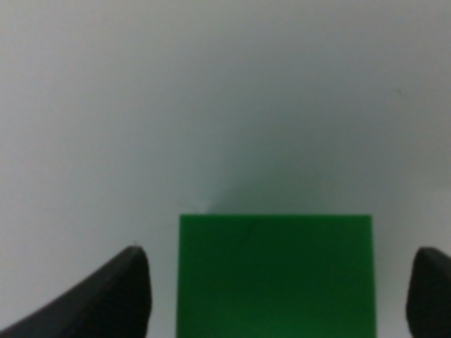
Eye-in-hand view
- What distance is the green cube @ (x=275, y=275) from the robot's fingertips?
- 0.8 cm
